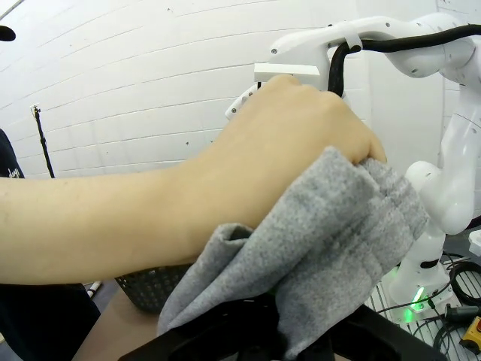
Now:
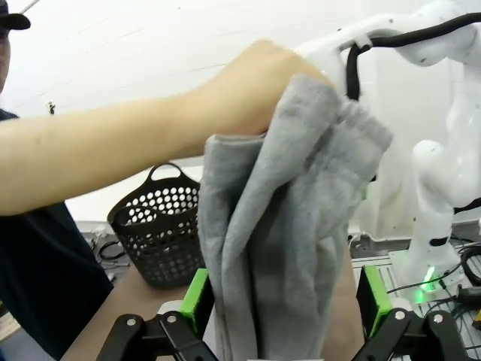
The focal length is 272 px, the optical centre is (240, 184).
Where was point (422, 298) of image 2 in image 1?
[410, 318]
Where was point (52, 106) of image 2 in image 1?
[38, 110]
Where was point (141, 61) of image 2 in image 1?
[128, 64]
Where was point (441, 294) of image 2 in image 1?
[429, 313]
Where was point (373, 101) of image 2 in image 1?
[363, 109]
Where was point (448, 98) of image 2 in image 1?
[439, 106]
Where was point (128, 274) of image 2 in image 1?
[116, 295]
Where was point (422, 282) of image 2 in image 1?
[411, 302]
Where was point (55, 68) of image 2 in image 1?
[40, 70]
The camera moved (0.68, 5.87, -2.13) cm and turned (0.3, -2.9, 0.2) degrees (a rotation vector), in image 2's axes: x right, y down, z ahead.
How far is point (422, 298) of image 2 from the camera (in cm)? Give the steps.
Same point in image 1: (410, 318)
Lens distortion: too large to triangulate
Depth: about 57.4 cm
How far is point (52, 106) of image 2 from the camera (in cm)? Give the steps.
Same point in image 1: (38, 110)
Lens distortion: too large to triangulate
Depth: about 149.9 cm
